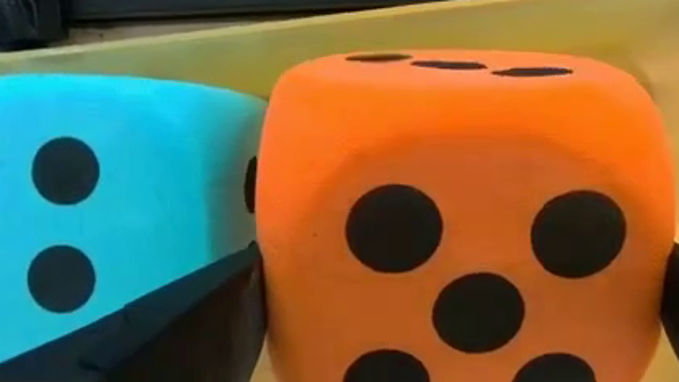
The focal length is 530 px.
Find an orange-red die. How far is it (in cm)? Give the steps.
Position in the image: (465, 183)
Endpoints: (265, 254), (668, 254)
Size in pixels = 668 − 265 = 403 px
Real size ≈ 7.1 cm
Distance from the camera = focal length × real size / size in pixels = 530 × 7.1 / 403 = 9.3 cm
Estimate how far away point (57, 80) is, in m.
0.13
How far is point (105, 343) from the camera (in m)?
0.07
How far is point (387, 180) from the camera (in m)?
0.09
